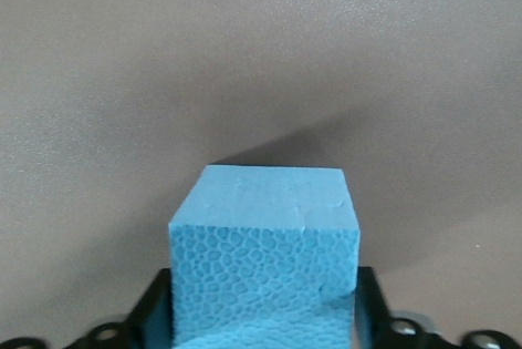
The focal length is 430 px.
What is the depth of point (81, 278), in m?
0.204
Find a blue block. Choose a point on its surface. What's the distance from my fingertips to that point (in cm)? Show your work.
Where the fingertips would meet: at (266, 285), depth: about 16.4 cm
Blue block: at (265, 238), depth: about 12.9 cm
Ahead = object depth - fingertip depth = 12.9 - 16.4 = -3.5 cm
Right of the fingertips: about 0.2 cm
Down from the fingertips: about -2.7 cm
Distance = sqrt(ahead^2 + right^2 + down^2) = sqrt((-3.5)^2 + 0.2^2 + (-2.7)^2) = 4.4 cm
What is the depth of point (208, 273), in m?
0.131
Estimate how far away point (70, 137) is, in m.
0.189
